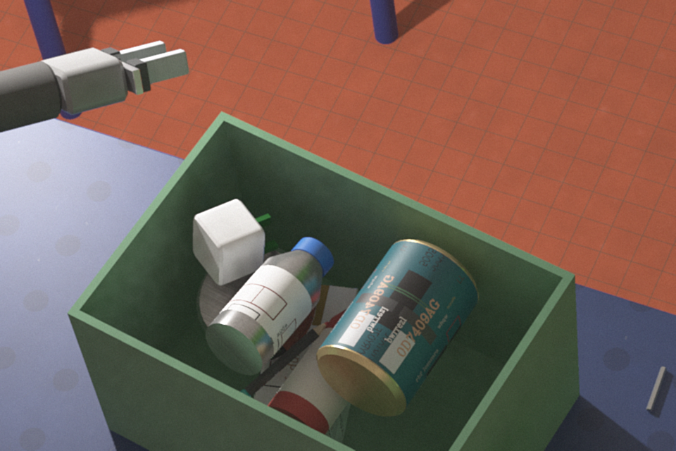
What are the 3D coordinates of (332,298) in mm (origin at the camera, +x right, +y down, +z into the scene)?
(-4, 55, 1913)

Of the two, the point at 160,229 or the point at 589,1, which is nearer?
the point at 160,229

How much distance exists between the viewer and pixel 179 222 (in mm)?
1895

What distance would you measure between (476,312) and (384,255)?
0.081 metres

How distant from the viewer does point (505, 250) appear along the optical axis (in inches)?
70.96

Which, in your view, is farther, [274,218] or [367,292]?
[274,218]

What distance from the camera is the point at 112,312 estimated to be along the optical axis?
6.098 ft

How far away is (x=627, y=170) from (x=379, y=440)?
100.9cm

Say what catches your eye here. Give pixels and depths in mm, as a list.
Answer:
- can [397,328]: 1774 mm

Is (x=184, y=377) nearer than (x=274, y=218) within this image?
Yes

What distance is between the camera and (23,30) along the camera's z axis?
120.21 inches

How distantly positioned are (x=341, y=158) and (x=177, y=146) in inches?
7.57

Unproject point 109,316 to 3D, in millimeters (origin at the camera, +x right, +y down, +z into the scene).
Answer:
(-167, 66, 1857)

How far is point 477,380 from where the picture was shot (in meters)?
1.939

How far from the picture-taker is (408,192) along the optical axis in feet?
9.416

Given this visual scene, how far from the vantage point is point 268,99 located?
296.1 cm

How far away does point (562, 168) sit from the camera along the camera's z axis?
2867 millimetres

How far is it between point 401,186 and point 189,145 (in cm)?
25.5
